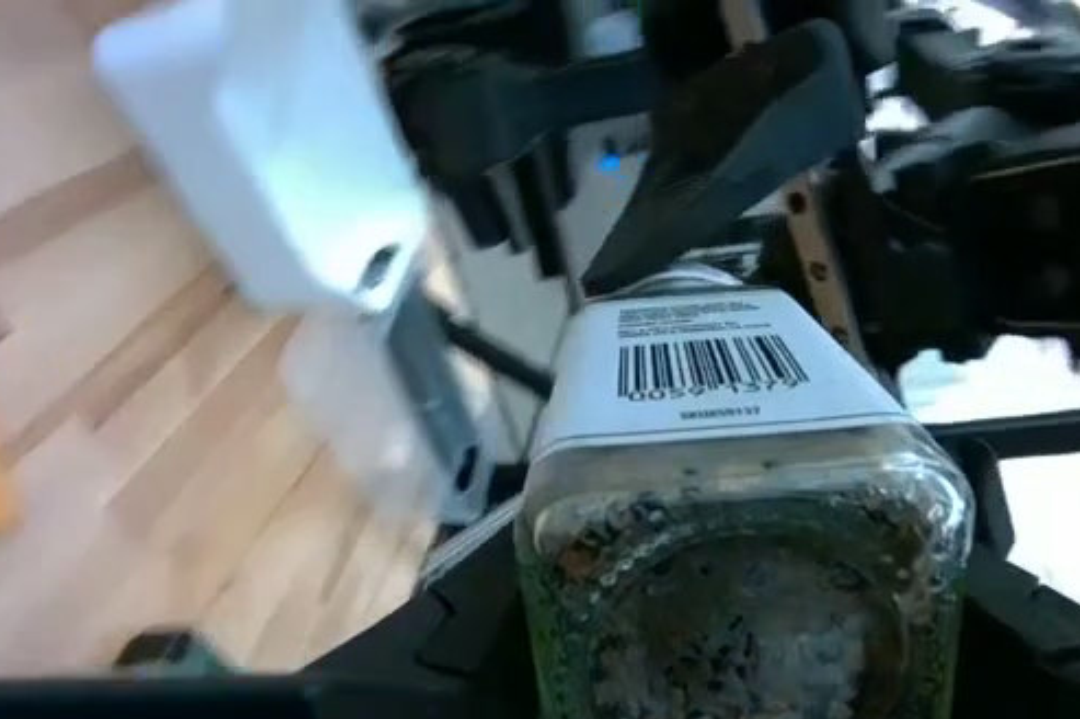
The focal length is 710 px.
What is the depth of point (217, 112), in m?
0.366
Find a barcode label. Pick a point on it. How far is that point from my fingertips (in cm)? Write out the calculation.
Where the fingertips would meet: pixel (709, 525), depth: about 11.0 cm
Barcode label: pixel (684, 369), depth: about 9.3 cm
Ahead = object depth - fingertip depth = 9.3 - 11.0 = -1.7 cm
Right of the fingertips: about -0.5 cm
Down from the fingertips: about -2.3 cm
Total distance = sqrt(ahead^2 + right^2 + down^2) = sqrt((-1.7)^2 + (-0.5)^2 + (-2.3)^2) = 2.9 cm
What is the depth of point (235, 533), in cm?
42.7
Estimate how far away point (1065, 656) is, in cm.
5.9
